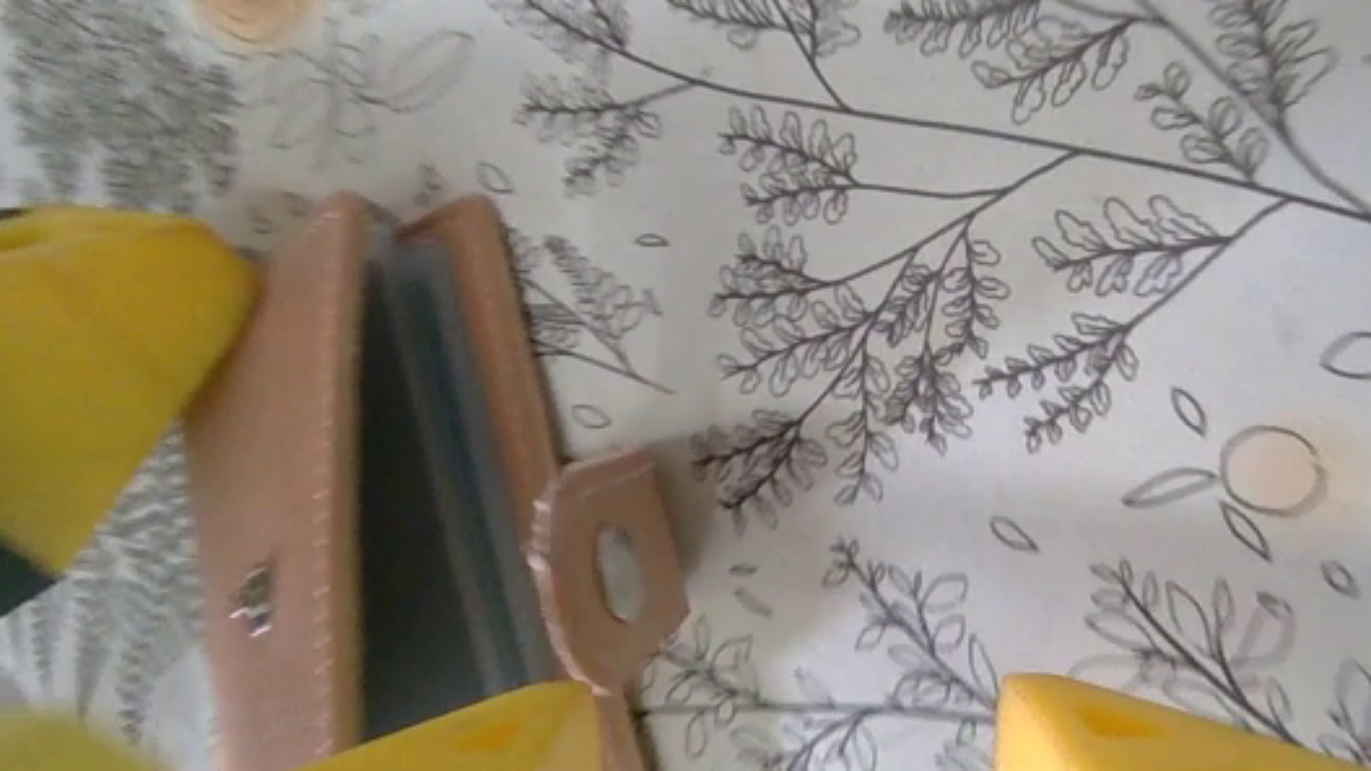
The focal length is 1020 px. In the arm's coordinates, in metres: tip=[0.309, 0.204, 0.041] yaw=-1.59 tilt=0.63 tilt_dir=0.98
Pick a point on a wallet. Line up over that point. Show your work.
Wallet: at (406, 556)
Where the gripper would land: (932, 617)
Gap right in the picture ≈ -0.081 m
Gap up in the picture ≈ -0.003 m
Picture right, in the arm's axes = (cos(yaw), sin(yaw)) = (cos(-1.59), sin(-1.59)) = (-0.019, -1.000)
Picture up, in the arm's axes = (-sin(yaw), cos(yaw)) = (1.000, -0.019)
Move = gap right × picture right + gap up × picture up = -0.081 × (-0.019, -1.000) + (-0.003) × (1.000, -0.019) = (-0.001, 0.081) m
Goal = tip + move = (0.309, 0.204) + (-0.001, 0.081) = (0.308, 0.285) m
Distance to move = √((-0.001)² + 0.081²) = 0.081 m
Lined up already (within 0.02 m)? 0.081 ≥ 0.02, so no
